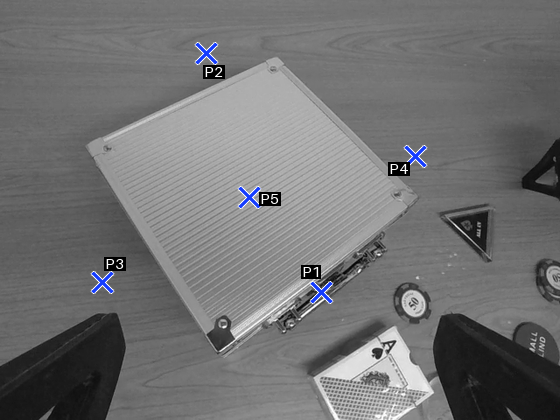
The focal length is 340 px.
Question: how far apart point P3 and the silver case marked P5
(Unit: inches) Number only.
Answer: 6.3

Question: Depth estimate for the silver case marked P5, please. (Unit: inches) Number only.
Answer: 10.8

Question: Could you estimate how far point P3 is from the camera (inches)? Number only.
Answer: 12.1

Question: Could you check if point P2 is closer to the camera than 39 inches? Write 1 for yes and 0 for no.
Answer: 1

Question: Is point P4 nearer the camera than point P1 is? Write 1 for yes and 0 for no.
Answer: 0

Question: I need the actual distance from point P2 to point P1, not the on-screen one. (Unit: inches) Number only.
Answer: 12.6

